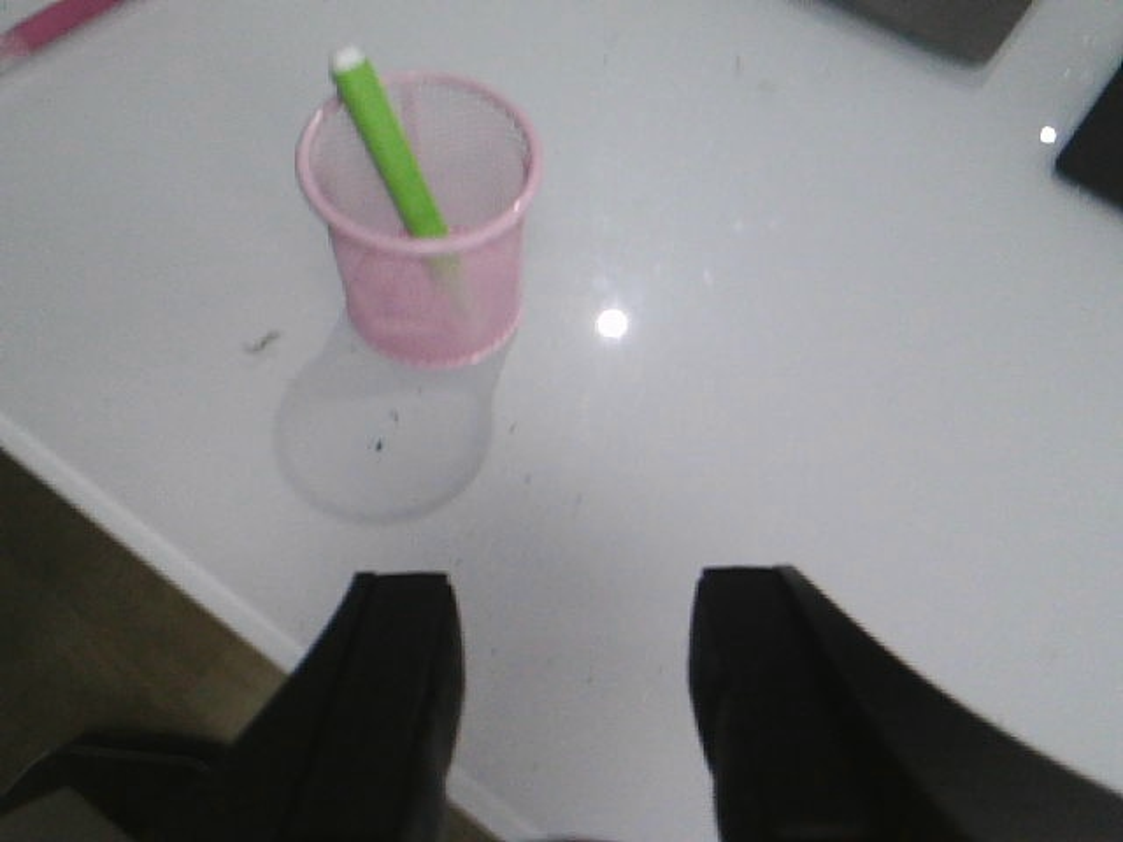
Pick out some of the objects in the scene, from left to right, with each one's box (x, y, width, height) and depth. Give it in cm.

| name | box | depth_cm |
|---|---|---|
| black plastic object | [4, 574, 459, 268] | 7.9 |
| pink mesh cup | [297, 74, 243, 294] | 34.0 |
| green marker | [332, 46, 117, 191] | 31.5 |
| black plastic object | [690, 568, 433, 274] | 8.2 |
| black plastic object | [1056, 65, 67, 144] | 47.7 |

